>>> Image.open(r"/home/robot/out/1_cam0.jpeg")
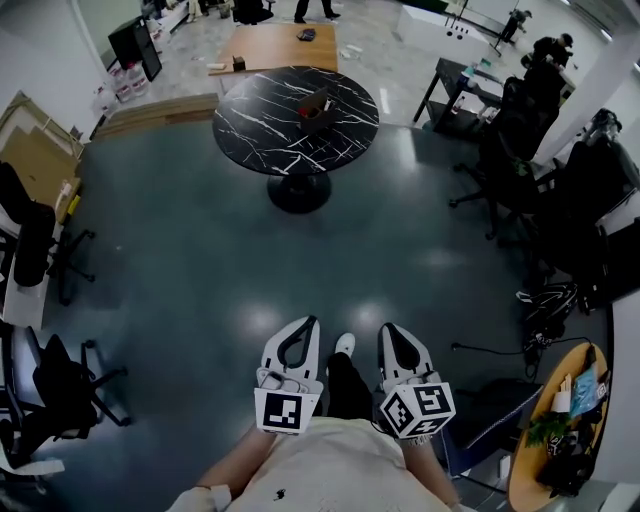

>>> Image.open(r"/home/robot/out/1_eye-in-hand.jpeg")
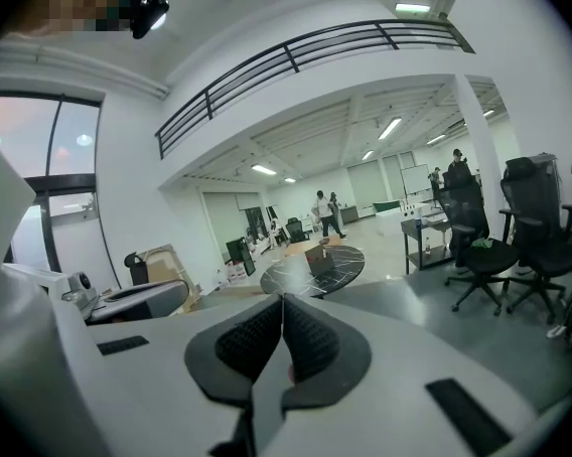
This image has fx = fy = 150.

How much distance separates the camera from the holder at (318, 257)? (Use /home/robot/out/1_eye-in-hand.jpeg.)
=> 1.04 m
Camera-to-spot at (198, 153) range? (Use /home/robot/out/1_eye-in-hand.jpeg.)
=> 2.12 m
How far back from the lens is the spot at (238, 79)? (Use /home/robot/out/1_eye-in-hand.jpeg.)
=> 1.78 m
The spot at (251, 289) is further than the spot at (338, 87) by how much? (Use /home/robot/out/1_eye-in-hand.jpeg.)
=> 1.75 m
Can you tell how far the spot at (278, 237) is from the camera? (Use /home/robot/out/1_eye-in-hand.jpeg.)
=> 6.18 m
